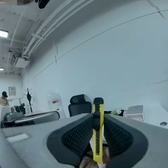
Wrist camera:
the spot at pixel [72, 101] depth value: 1.51 m
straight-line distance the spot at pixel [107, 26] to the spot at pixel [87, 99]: 1.40 m
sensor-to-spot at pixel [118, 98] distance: 1.09 m
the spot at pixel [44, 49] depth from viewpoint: 2.35 m
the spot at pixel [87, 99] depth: 1.44 m
